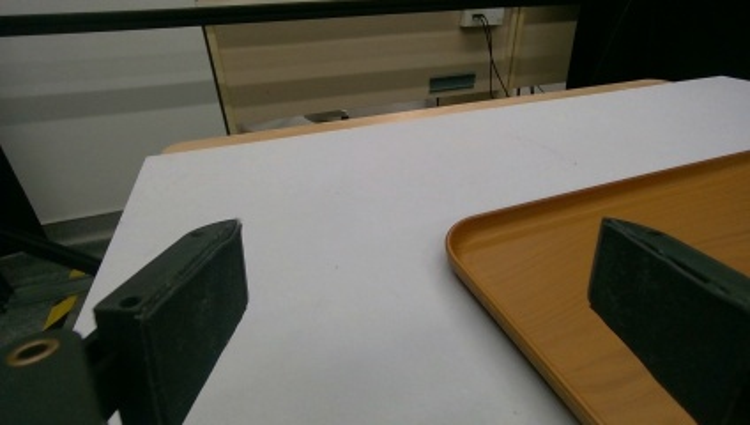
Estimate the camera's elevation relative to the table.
14.3 centimeters
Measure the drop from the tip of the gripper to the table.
7.7 centimeters
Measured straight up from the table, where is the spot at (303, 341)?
0.0 centimeters
